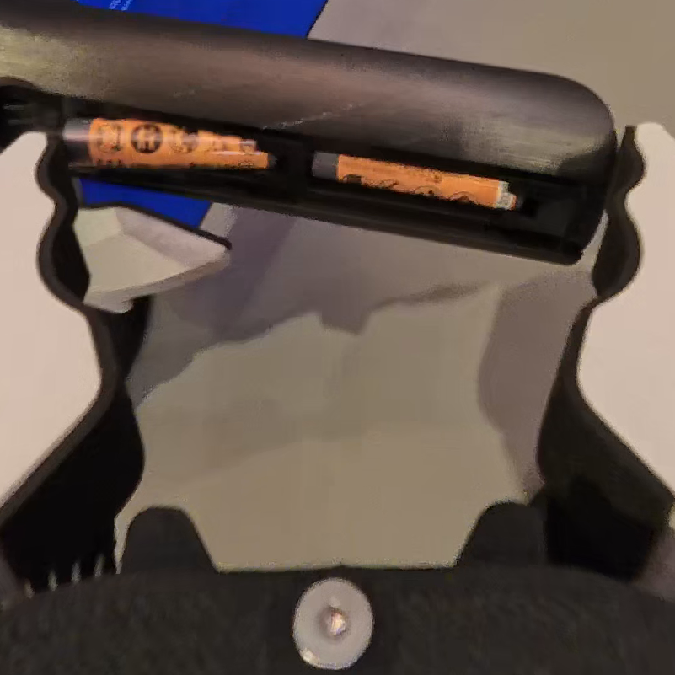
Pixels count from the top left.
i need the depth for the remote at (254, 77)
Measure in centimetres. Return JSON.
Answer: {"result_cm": 12.4}
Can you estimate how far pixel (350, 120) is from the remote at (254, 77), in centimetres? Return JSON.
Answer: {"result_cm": 2.0}
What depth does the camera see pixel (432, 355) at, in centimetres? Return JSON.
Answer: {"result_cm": 25.7}
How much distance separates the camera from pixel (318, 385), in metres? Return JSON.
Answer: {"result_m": 0.299}
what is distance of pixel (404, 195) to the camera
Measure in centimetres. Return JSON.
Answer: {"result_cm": 13.8}
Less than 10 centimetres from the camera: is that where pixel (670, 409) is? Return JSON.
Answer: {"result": true}
